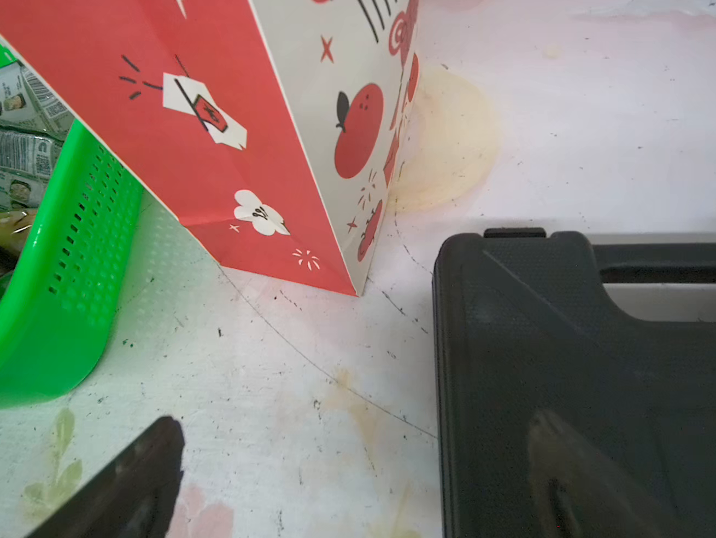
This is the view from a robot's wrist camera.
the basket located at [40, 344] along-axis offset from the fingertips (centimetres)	7.6
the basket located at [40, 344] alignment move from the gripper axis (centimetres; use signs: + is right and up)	(-15.8, -4.6)
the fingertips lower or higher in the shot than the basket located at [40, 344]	lower
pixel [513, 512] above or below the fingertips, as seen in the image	below
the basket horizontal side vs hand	left
